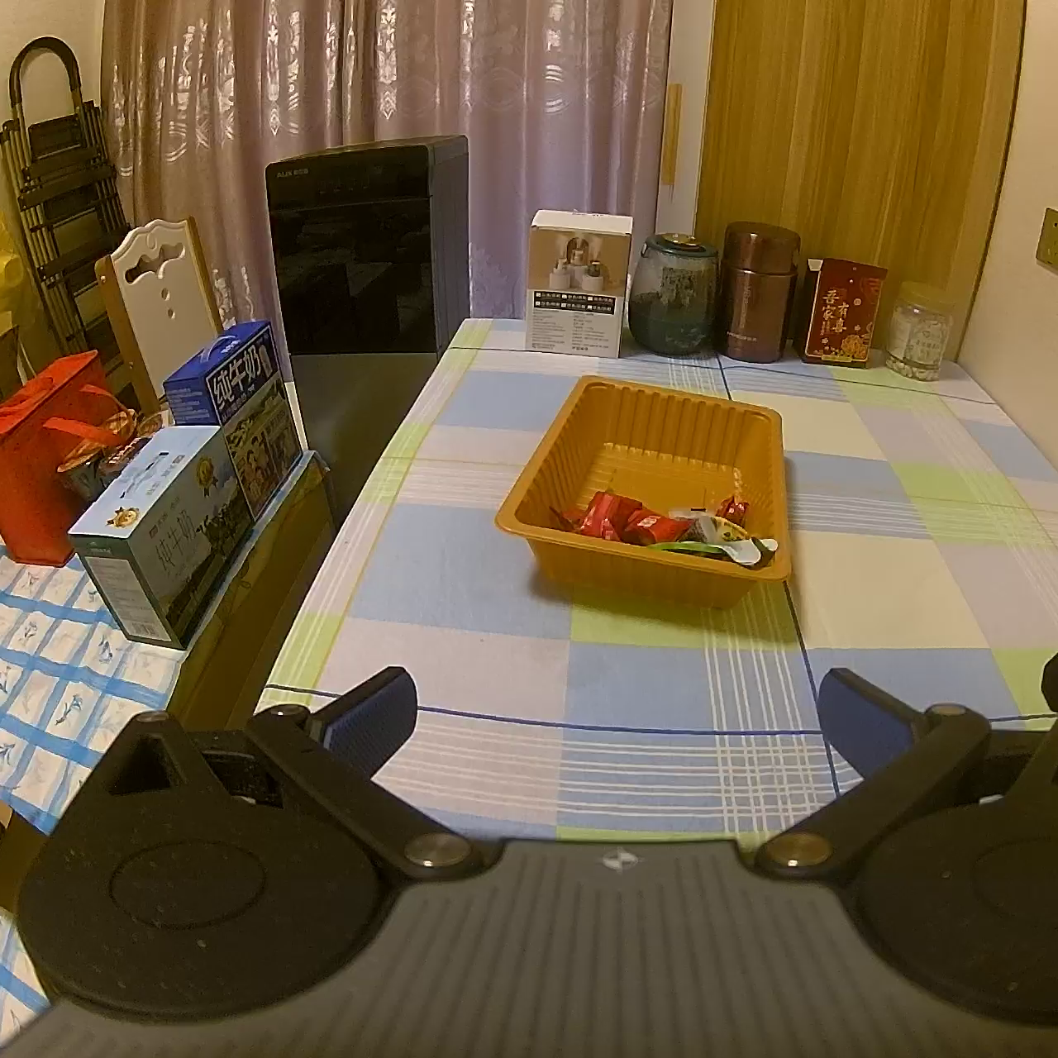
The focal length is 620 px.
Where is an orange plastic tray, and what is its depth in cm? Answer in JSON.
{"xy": [569, 431], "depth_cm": 57.0}
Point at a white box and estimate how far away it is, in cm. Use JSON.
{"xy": [578, 286], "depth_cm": 77.4}
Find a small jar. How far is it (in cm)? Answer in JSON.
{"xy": [921, 331], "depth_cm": 83.2}
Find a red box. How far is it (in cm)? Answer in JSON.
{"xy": [842, 315], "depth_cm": 82.8}
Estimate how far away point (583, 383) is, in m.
0.622
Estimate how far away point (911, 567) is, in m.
0.525
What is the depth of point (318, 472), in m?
1.132
